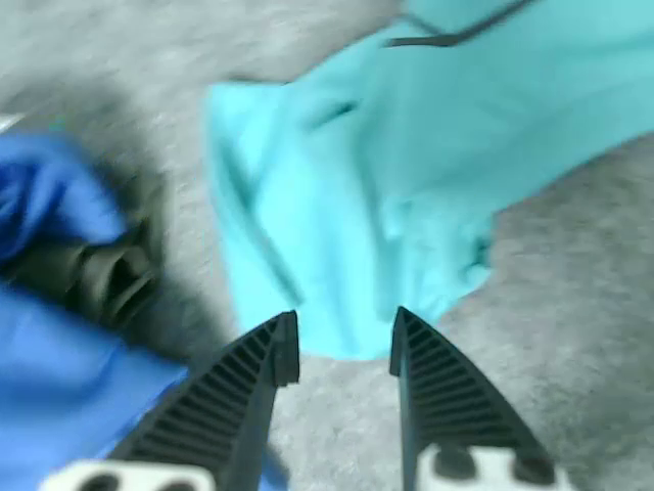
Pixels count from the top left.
Q: What's the range from the camera to pixel (80, 33)?
1: 22.3 cm 2: 42.0 cm
A: 1
Q: Could you estimate how far pixel (447, 471) is from the camera?
1: 69.0 cm 2: 15.4 cm 3: 32.6 cm 4: 7.3 cm
A: 4
Q: Now find how far pixel (80, 33) is from pixel (447, 471).
1: 24.6 cm 2: 13.1 cm
A: 1
Q: Find the distance between pixel (35, 419) and pixel (464, 78).
1: 13.5 cm 2: 36.7 cm 3: 60.7 cm 4: 22.2 cm
A: 4
